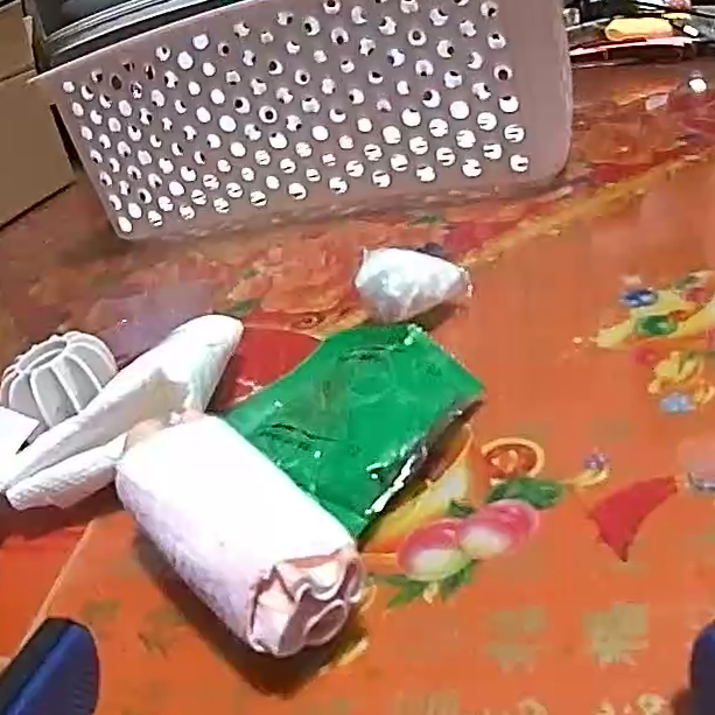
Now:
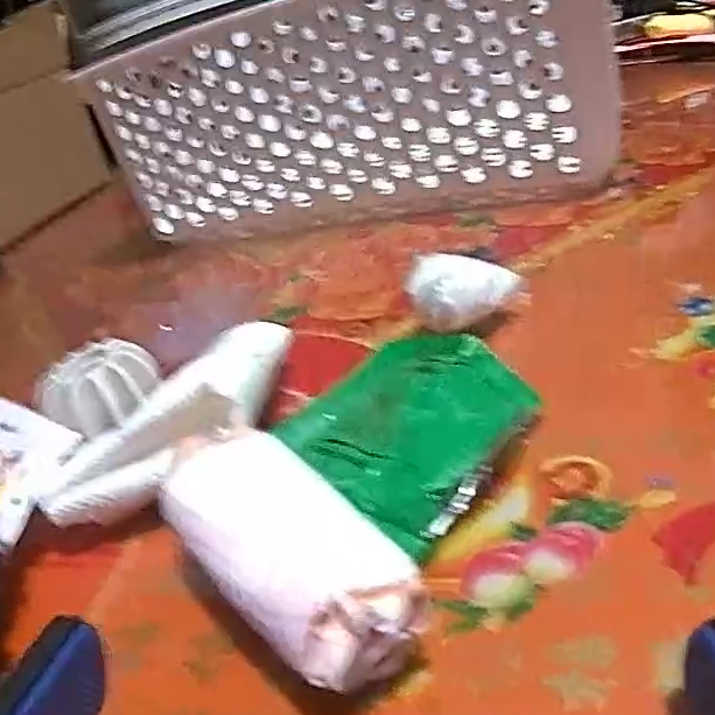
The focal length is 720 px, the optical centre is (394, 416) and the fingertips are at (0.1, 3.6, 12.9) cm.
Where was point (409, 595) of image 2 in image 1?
[345, 563]
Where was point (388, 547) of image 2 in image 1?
[330, 524]
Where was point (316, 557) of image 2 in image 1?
[262, 534]
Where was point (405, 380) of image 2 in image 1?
[350, 368]
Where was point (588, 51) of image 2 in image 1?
[540, 54]
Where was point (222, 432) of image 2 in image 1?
[174, 417]
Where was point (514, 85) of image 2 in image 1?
[467, 86]
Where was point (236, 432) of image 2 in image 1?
[187, 416]
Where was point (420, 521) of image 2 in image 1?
[361, 500]
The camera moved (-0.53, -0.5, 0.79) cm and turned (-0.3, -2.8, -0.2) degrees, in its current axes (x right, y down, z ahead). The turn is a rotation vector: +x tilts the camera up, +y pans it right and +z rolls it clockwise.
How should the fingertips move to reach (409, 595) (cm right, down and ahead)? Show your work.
In image 1: (345, 563)
Lens distortion: small
With the camera's turn undone = (345, 563) rotated by (0.3, 2.8, 0.2) degrees = (380, 559)
Shift in y = 559 - 595 = -36 px
Pixels from centre = 559 - 416 = 143 px
Depth = (focal length * move down - pixels from centre * move ahead) / shift = (720 * (-0.5) - 143 * 0.79) / (-36) = (-360 - 112.97) / (-36) = -472.97 / (-36) = 13.1 cm
Right of the camera = (x - centre x) * depth / focal length = (409 - 394) * 13.1 / 720 = 0.3 cm
Down from the camera = (y - centre y) * depth / focal length = (595 - 416) * 13.1 / 720 = 3.3 cm
From the fingertips = (right, down, depth) - fingertips = (0.3, 3.3, 13.1) - (0.1, 3.6, 12.9) = (0.2, -0.3, 0.2) cm
Between the fingers? yes
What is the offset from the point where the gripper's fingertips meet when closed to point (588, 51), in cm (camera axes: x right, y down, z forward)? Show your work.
In image 1: (540, 54)
Lens distortion: too large to triangulate
Depth by eye: about 28.2 cm
Right of the camera: about 8.6 cm
Down from the camera: about -16.2 cm
From the fingertips = (right, down, depth) - fingertips = (8.6, -16.2, 28.2) - (0.1, 3.6, 12.9) = (8.5, -19.8, 15.3) cm
Between the fingers? no
